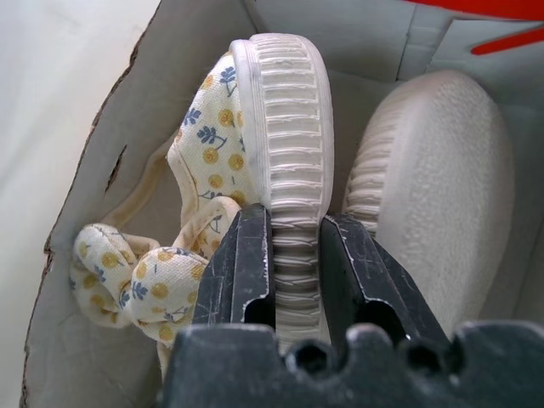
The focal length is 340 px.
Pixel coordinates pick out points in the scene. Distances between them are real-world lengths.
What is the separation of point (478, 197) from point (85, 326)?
0.533ft

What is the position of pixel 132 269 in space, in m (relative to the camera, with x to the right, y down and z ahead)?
(-0.049, 0.024, 0.120)

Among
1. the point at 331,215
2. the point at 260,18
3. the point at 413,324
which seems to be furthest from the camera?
the point at 260,18

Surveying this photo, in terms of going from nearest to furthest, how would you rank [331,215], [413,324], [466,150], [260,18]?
[413,324] < [331,215] < [466,150] < [260,18]

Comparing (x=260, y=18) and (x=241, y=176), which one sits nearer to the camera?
(x=241, y=176)

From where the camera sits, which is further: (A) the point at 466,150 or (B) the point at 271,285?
(A) the point at 466,150

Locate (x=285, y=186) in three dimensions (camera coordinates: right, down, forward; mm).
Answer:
(4, -5, 91)

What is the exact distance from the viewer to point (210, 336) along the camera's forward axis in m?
0.051

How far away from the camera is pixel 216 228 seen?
11.3 centimetres

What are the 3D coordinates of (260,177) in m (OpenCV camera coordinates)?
(-0.002, -0.008, 0.094)

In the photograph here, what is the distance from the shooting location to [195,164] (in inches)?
4.57

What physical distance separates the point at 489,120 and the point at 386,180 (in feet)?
0.165

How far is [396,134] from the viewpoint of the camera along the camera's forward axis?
0.338 feet

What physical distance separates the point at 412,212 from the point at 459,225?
0.073 ft

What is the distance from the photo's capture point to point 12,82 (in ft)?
0.673

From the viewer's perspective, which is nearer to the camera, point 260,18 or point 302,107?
point 302,107

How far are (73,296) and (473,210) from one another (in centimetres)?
15.7

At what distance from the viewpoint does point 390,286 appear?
65 mm

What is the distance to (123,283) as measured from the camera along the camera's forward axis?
0.121 metres

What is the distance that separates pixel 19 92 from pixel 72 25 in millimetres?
53

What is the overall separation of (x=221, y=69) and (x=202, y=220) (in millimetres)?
51

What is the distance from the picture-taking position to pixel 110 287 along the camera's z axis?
0.123 meters

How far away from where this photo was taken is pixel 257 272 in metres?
0.065
